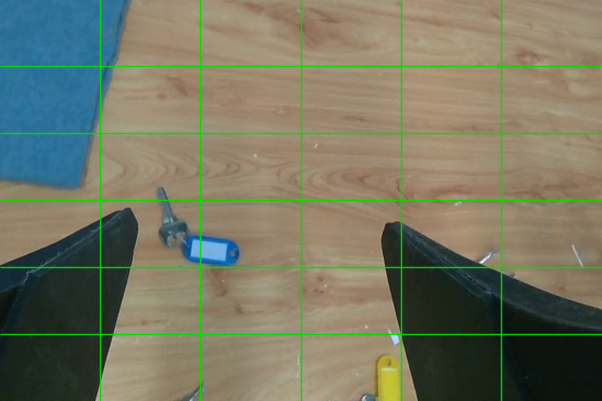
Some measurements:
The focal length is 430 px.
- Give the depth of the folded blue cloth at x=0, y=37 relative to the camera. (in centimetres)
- 35.9 centimeters
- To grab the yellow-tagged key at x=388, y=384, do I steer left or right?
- Right
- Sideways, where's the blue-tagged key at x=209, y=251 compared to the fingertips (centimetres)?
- 4.2 centimeters to the left
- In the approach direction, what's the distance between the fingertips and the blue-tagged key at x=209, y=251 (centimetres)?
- 9.8 centimeters
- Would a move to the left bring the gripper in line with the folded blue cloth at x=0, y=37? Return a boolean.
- True
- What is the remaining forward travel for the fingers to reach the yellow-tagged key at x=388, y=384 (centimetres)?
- 1.6 centimeters
